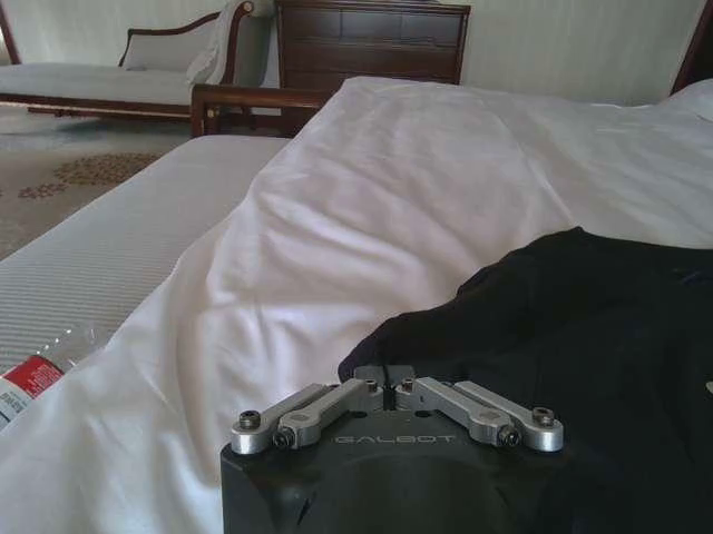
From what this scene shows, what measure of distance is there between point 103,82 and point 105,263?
8.419 feet

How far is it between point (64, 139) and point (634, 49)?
3.896 metres

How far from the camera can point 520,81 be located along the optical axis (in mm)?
3154

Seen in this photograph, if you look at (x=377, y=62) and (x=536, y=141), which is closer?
(x=536, y=141)

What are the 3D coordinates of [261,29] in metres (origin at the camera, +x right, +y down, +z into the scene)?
(-0.597, -1.502, 2.686)

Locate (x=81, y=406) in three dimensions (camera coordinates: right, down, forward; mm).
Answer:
(-151, 73, 238)

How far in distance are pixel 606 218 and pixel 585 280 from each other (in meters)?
0.191

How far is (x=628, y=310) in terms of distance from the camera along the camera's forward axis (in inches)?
13.35

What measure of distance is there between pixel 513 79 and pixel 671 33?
3.407 ft

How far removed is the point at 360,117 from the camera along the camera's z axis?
0.976m

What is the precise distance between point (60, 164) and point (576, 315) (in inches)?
114.19

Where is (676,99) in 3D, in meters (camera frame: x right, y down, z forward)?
(1.027, -0.561, 1.407)

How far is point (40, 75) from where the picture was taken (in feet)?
9.003

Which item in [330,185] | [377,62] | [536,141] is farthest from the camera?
[377,62]

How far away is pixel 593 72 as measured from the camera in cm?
309.1

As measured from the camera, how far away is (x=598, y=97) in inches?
124.61

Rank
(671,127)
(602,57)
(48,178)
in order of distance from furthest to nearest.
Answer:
1. (602,57)
2. (48,178)
3. (671,127)

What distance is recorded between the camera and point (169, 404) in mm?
245

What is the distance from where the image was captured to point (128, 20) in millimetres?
3134

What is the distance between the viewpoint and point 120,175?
236.0cm

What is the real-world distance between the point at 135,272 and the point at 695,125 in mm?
1252

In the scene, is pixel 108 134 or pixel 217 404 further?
pixel 108 134

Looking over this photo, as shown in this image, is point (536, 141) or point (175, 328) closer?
point (175, 328)
